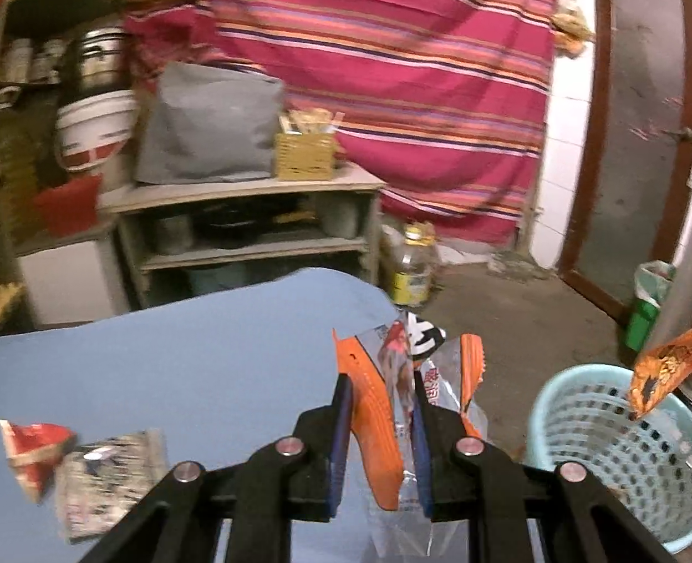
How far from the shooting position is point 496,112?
4.190 ft

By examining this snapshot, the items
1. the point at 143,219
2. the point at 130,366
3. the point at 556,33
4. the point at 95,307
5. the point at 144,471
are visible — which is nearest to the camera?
the point at 144,471

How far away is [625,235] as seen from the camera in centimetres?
118.1

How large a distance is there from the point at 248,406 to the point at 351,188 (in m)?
0.700

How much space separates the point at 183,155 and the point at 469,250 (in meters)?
1.371

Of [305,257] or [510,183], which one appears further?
[510,183]

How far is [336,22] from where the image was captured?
0.969 metres

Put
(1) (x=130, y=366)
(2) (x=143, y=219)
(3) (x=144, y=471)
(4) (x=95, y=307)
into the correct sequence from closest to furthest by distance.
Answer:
(3) (x=144, y=471) < (1) (x=130, y=366) < (4) (x=95, y=307) < (2) (x=143, y=219)

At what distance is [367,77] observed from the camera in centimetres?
111.0

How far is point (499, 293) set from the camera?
148.7cm

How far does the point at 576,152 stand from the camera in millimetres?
1357

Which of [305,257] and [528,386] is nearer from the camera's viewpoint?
[528,386]

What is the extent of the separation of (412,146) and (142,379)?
1.261 meters

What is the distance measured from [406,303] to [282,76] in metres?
0.976

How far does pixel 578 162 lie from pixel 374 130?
3.468ft

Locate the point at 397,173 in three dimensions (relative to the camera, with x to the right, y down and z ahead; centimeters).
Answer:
(20.1, -43.6, 132.1)

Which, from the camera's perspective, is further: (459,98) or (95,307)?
(459,98)

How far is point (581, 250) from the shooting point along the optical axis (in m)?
1.458

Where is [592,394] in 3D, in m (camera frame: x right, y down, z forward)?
(0.298, 0.137, 0.320)

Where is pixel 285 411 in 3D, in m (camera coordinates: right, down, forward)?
(-0.059, 0.122, 0.304)

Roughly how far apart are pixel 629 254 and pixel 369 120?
51.67 inches

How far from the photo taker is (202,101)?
31.26 inches

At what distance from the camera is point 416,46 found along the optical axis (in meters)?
1.085
